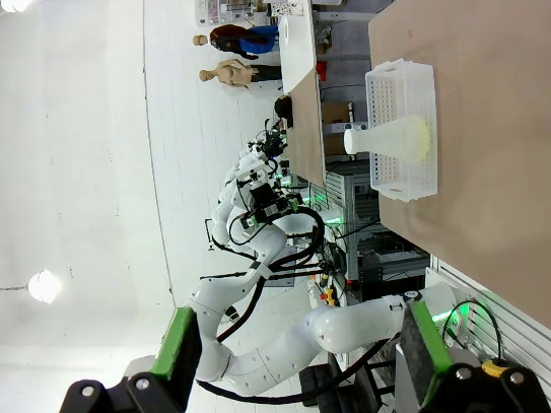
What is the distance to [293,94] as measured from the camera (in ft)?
7.247

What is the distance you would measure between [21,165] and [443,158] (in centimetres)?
539.9

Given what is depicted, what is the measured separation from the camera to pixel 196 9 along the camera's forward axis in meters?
4.311

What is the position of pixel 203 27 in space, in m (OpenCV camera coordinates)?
(-0.951, -2.341, 4.388)

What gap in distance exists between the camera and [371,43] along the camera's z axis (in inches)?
37.52

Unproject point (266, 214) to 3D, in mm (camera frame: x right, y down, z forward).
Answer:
(-23, 20, 919)

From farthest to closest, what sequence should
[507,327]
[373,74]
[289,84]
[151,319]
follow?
[151,319] → [289,84] → [373,74] → [507,327]

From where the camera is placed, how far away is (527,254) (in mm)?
452

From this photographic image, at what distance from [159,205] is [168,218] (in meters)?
0.217

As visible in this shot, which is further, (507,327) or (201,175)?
(201,175)

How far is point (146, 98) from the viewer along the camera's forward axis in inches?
177.37

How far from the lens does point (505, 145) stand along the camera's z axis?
19.10 inches

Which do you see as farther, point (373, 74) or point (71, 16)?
point (71, 16)

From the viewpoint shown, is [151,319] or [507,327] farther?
[151,319]

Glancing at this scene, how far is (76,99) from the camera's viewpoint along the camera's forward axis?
4.347 m

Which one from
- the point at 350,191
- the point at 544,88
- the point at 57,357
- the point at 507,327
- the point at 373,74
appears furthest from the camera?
the point at 57,357

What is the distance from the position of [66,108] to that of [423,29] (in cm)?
493.5

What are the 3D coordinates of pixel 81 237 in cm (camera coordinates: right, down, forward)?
(-274.5, 42.9, 471.4)

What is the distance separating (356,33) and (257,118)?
6.289 ft

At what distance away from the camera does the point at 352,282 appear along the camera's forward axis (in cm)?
209.9

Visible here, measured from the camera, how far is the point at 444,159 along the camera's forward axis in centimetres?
67.3

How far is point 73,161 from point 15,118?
3.808 feet

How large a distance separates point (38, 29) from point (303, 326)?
5413mm
